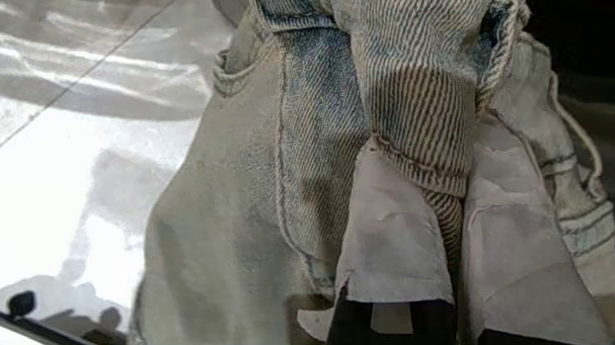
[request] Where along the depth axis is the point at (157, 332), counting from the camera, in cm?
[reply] 30
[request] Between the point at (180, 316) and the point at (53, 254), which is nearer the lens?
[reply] point at (180, 316)
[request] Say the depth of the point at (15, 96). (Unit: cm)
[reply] 93
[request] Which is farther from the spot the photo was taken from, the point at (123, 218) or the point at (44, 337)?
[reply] point at (123, 218)
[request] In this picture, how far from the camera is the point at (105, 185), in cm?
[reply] 89
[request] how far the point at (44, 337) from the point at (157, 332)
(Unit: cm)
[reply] 35
